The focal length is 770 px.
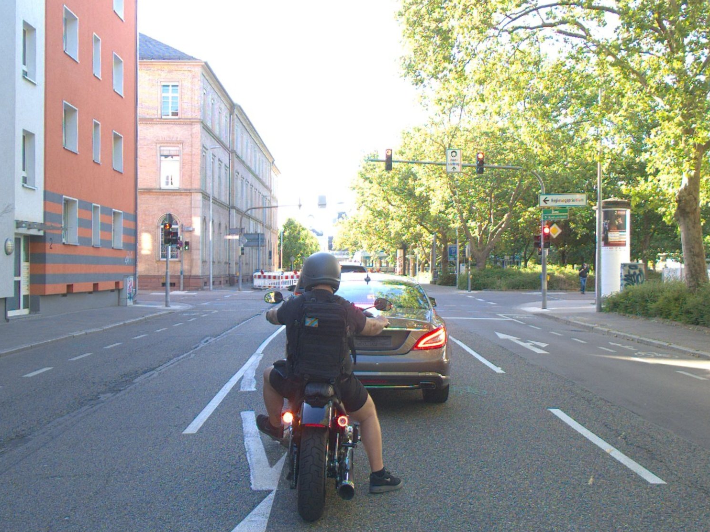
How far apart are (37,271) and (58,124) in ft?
13.8

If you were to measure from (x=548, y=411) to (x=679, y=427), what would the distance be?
1350 mm

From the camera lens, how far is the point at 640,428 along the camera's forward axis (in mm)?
7612

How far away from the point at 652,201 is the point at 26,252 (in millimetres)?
17556

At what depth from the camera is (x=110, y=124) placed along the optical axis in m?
27.9

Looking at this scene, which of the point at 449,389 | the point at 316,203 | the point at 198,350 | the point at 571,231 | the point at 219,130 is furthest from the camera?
the point at 571,231

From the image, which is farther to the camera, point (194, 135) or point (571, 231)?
point (571, 231)

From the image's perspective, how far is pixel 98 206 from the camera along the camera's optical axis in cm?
2650

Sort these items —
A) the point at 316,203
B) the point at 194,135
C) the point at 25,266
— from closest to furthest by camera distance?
the point at 25,266, the point at 194,135, the point at 316,203

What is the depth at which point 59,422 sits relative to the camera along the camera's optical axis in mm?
7855

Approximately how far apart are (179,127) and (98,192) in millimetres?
22566

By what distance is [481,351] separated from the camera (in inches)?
572

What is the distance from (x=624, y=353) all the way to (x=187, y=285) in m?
36.8

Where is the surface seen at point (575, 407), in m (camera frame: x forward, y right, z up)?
(8.61, 2.46, -1.50)

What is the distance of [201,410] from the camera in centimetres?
848

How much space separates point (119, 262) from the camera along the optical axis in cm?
2891

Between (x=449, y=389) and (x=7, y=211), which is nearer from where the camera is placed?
(x=449, y=389)

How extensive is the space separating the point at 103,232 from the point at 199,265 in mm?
21188

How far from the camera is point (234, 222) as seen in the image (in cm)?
6064

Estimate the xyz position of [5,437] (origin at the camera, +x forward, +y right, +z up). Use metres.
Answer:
(7.29, -3.28, -1.54)

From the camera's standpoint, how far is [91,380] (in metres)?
10.8

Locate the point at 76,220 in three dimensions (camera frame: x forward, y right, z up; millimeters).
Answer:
(24517, -8830, 1389)

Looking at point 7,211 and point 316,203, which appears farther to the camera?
point 316,203
